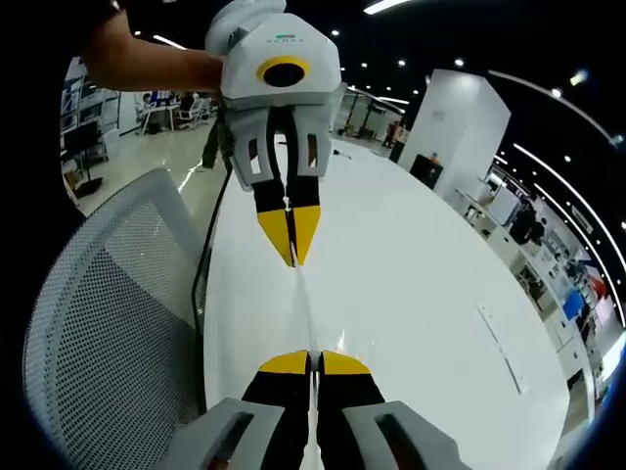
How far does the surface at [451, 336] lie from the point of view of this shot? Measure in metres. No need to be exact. 0.31 metres
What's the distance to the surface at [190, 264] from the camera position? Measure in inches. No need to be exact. 12 inches
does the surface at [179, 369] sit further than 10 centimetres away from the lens yes
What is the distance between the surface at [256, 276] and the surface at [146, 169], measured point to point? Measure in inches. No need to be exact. 116 inches
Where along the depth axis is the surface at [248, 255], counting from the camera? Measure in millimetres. 332 millimetres
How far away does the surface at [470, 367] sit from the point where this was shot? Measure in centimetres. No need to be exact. 25 centimetres
